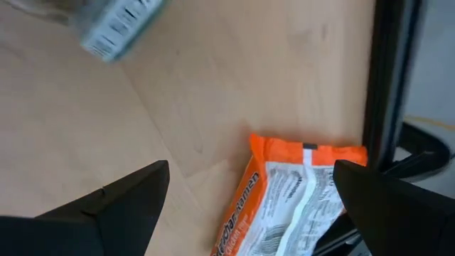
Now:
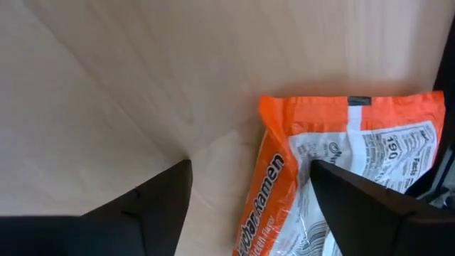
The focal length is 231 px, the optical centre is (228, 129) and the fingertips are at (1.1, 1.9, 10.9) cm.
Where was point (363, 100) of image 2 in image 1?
[312, 146]
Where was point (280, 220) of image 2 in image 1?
[251, 217]
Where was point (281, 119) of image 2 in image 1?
[262, 149]
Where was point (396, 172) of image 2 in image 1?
[333, 195]
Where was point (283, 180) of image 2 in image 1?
[257, 188]
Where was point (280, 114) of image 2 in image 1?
[262, 146]
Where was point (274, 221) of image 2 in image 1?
[247, 218]
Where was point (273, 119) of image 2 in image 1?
[257, 148]
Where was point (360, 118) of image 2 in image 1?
[311, 157]
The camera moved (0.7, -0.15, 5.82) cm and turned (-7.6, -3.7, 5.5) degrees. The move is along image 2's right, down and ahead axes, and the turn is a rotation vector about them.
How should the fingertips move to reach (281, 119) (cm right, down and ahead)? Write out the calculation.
Same point in image 1: (262, 149)
Lens distortion: small, but the point shifts too little to triangulate reliably
Depth by eye: about 9.7 cm
Right of the camera = (x - centre x) * depth / focal length = (281 - 228) * 9.7 / 231 = 2.2 cm
Down from the camera = (y - centre y) * depth / focal length = (119 - 129) * 9.7 / 231 = -0.4 cm
From the fingertips = (right, down, depth) - fingertips = (2.2, -0.4, 9.7) - (1.1, 1.9, 10.9) = (1.1, -2.3, -1.2) cm
If I closed now, would that point be between the fingertips? no
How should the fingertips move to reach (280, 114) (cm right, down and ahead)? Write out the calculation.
Same point in image 1: (262, 146)
Lens distortion: small
Without the rotation = (262, 146) rotated by (7.6, 3.7, -5.5) degrees = (277, 111)
Parallax in x = 277 - 280 = -3 px, too small to triangulate
Depth by eye: about 9.7 cm
Right of the camera = (x - centre x) * depth / focal length = (280 - 228) * 9.7 / 231 = 2.2 cm
Down from the camera = (y - centre y) * depth / focal length = (114 - 129) * 9.7 / 231 = -0.6 cm
From the fingertips = (right, down, depth) - fingertips = (2.2, -0.6, 9.7) - (1.1, 1.9, 10.9) = (1.1, -2.5, -1.2) cm
If I closed now, would that point be between the fingertips? no
